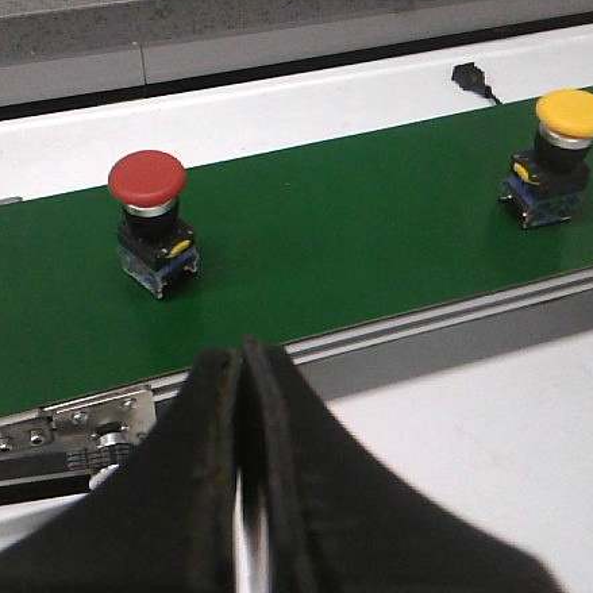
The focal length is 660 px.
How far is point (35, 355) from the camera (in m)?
0.346
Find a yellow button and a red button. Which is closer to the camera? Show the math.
Yellow button: pixel (570, 112), depth ≈ 35.8 cm
Red button: pixel (147, 177), depth ≈ 31.8 cm
Depths: 31.8 < 35.8
Closer: red button
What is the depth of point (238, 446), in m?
0.104
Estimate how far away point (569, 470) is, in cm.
37.8
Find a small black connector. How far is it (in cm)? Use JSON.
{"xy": [469, 76], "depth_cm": 61.9}
